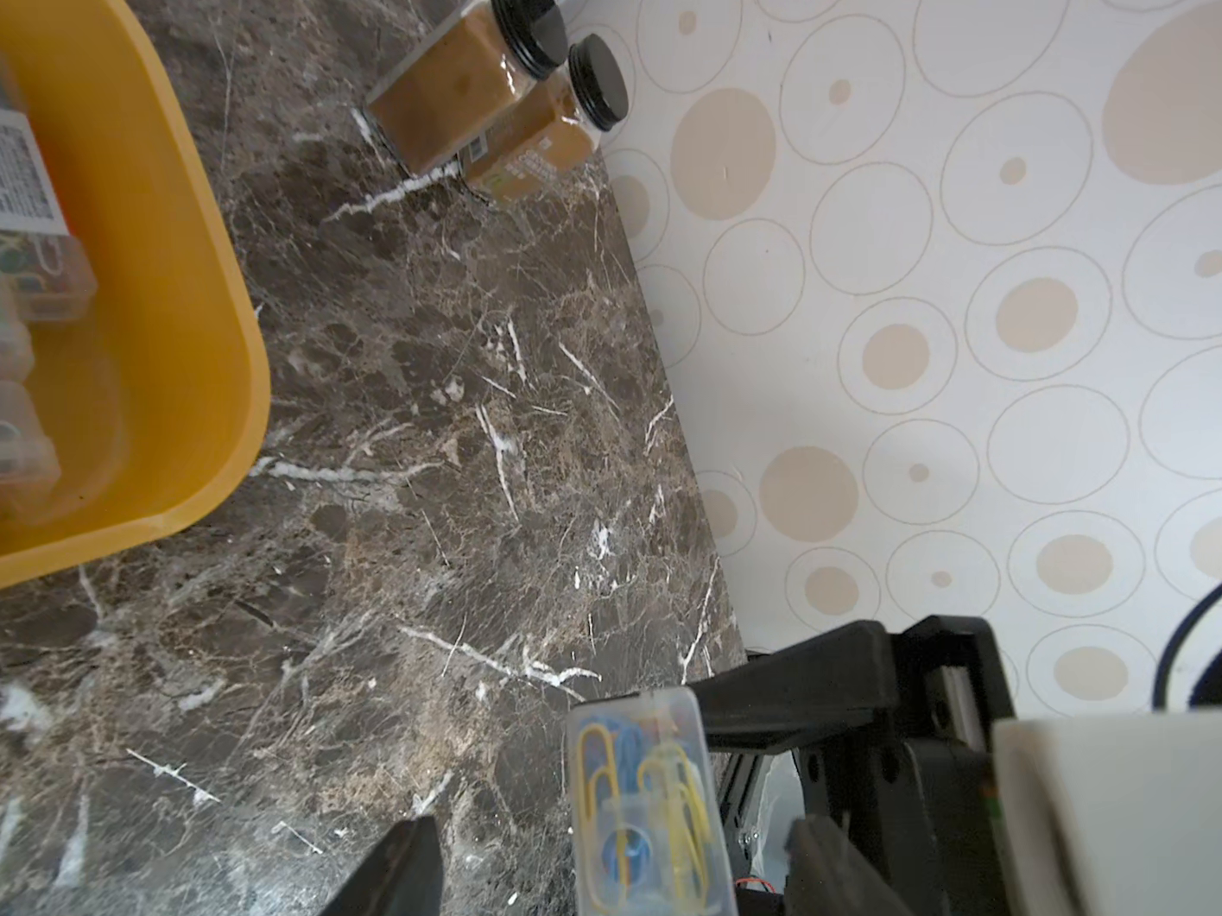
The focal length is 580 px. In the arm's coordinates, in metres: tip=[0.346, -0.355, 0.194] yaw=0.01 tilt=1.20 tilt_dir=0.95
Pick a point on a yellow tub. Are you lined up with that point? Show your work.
Yellow tub: pixel (148, 379)
Where the gripper would land if lowered straight down: (611, 846)
Error right in the image ~ -0.039 m
Error up in the image ~ 0.122 m
Image right, in the arm's axes = (cos(yaw), sin(yaw)) = (cos(0.01), sin(0.01)) = (1.000, 0.010)
Image up, in the arm's axes = (-sin(yaw), cos(yaw)) = (-0.010, 1.000)
Move = error right * image right + error up * image up = -0.039 * (1.000, 0.010) + 0.122 * (-0.010, 1.000) = (-0.040, 0.122) m
New position = tip + move = (0.346, -0.355) + (-0.040, 0.122) = (0.306, -0.233) m
Length of the move = sqrt((-0.040)**2 + 0.122**2) = 0.128 m
Lined up (within 0.02 m)? 0.128 >= 0.02, so no
